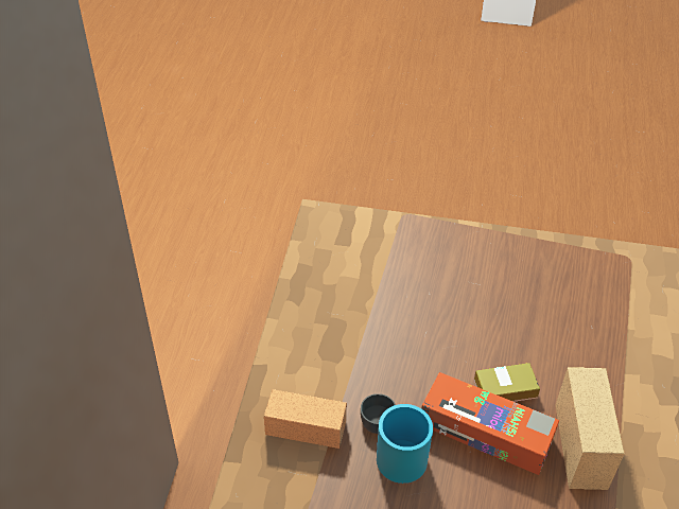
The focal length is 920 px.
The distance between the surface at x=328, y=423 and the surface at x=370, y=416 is 7.2 cm.
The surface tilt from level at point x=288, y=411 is 0 deg.
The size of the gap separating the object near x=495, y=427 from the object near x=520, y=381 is 0.6 cm.
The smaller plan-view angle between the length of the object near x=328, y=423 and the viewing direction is 79 deg.
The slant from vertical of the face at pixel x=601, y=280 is 90 deg.
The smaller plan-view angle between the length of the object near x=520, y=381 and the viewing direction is 79 deg.
